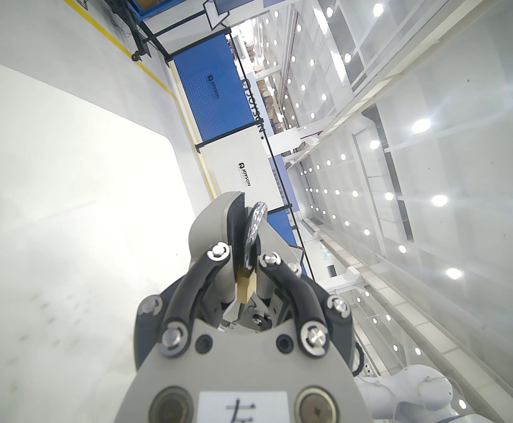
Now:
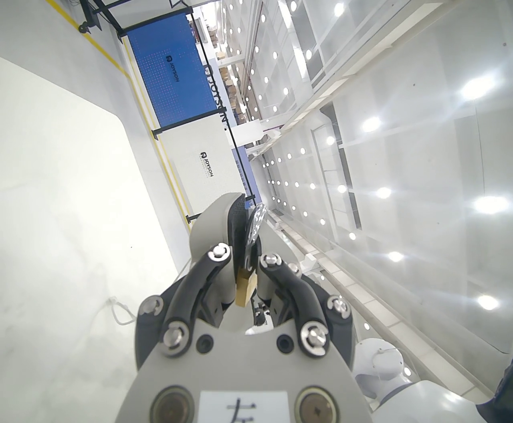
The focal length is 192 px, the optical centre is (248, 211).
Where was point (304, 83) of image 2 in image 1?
[343, 87]
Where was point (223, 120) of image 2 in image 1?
[260, 130]
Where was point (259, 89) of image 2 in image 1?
[296, 97]
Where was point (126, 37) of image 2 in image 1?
[172, 62]
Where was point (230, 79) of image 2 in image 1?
[267, 91]
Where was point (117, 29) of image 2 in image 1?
[164, 54]
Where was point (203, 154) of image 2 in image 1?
[241, 164]
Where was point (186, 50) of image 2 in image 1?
[225, 68]
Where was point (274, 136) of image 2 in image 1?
[312, 143]
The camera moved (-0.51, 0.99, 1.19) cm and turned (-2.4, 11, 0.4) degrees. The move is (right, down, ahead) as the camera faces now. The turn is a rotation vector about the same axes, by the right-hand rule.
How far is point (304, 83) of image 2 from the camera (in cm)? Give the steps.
Match in image 1: (343, 87)
Lens distortion: small
Without the rotation = (343, 87) rotated by (2.4, -11, -0.4) degrees = (302, 84)
Parallax in x = 302 - 304 = -2 px, too small to triangulate
Estimated depth ~ 432.3 cm
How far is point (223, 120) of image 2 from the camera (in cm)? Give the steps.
Match in image 1: (260, 130)
Lens distortion: small
Without the rotation = (260, 130) rotated by (2.4, -11, -0.4) degrees = (222, 120)
Parallax in x = 222 - 223 = -1 px, too small to triangulate
Estimated depth ~ 280.1 cm
